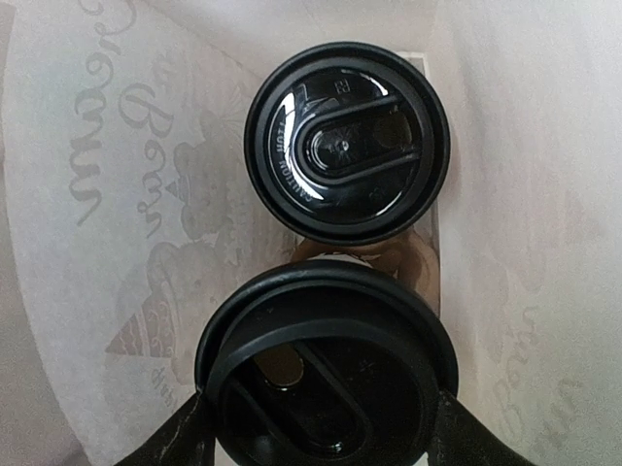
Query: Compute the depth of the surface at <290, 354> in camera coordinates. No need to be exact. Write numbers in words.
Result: eighty millimetres
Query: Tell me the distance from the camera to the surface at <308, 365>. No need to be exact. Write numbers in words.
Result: eighty millimetres
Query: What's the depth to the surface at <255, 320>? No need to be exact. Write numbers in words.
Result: eighty millimetres
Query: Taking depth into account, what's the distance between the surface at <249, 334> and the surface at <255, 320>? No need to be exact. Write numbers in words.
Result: four millimetres
